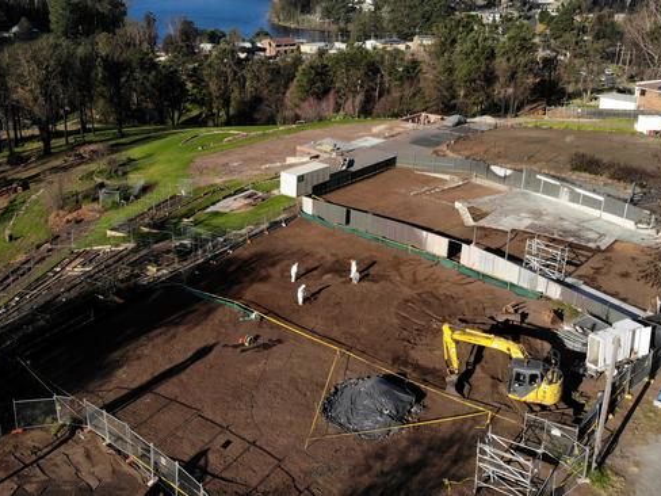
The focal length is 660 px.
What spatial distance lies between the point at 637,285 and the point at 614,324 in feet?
27.0

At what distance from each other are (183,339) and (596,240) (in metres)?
27.4

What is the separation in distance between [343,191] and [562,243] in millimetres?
18467

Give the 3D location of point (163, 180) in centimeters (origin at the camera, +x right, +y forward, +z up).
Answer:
(-1530, 6066, 613)

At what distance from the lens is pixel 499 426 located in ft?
84.6

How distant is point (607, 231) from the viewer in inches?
1765

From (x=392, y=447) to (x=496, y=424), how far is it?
4.44m

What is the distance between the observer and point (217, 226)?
159ft

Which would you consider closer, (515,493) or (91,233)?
(515,493)

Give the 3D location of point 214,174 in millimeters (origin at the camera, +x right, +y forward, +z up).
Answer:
(-10785, 61724, 6879)

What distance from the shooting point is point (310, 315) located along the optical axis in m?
34.3

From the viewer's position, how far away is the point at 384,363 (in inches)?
1179

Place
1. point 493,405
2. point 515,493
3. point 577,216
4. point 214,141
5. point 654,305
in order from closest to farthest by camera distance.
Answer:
point 515,493 → point 493,405 → point 654,305 → point 577,216 → point 214,141

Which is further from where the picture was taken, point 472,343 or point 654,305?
point 654,305

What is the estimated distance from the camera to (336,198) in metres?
52.3

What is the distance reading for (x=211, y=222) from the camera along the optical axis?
162 feet

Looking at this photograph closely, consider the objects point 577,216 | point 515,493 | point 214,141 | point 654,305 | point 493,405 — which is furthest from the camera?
point 214,141

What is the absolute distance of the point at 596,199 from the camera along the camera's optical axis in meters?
46.9

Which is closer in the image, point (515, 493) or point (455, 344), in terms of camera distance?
point (515, 493)

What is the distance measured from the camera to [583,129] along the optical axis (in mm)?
74097

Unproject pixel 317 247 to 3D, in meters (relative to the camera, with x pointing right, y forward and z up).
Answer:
(-0.83, 42.80, 0.04)

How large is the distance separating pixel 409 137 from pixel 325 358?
45.3m

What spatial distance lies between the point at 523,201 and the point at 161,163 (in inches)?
1422
